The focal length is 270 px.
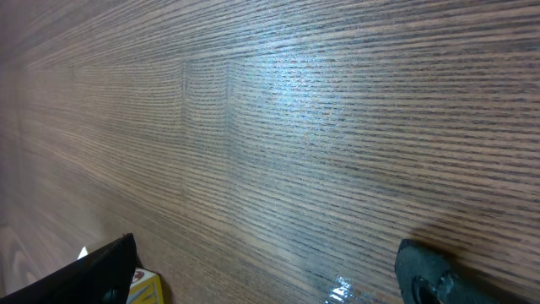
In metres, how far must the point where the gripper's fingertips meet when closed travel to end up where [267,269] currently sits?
0.042

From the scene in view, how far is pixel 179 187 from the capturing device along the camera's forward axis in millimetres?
159

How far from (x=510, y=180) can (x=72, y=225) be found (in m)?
0.343

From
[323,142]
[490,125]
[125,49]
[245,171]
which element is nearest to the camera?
[490,125]

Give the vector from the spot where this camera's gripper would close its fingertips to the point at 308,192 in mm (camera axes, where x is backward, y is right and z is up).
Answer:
(-17, 17, 18)

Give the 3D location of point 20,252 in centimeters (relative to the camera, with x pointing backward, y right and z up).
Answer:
(-45.1, -41.0, -16.8)

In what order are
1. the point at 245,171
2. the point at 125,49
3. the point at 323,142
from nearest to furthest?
the point at 323,142, the point at 245,171, the point at 125,49

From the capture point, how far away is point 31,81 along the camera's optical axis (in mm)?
308

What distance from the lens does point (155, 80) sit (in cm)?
15.5

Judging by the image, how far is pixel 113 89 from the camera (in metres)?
0.182

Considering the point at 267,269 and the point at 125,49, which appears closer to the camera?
the point at 267,269

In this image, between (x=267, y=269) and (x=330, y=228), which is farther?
(x=267, y=269)

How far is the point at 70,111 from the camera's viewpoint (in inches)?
9.07

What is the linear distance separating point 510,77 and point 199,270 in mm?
164

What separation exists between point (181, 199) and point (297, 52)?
0.345ft

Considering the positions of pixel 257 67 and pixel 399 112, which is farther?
pixel 257 67

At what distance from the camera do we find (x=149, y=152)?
0.170 meters

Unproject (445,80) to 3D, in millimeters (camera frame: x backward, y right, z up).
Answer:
(-80, 53, 21)

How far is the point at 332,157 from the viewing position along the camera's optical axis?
0.340 feet

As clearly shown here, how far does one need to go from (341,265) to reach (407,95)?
69 mm

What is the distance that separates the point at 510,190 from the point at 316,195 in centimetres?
5.9

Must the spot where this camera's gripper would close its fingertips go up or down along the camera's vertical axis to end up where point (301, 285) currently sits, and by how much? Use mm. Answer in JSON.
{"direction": "down", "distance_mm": 25}

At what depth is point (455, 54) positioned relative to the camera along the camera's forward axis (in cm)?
7.8

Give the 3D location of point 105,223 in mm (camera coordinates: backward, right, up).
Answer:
(-223, -133, -59)

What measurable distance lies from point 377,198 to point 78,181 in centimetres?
25.4

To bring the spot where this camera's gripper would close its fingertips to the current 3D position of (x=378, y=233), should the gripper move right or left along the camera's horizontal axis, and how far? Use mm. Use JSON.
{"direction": "right", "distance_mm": 40}

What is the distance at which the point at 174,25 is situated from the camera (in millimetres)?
140
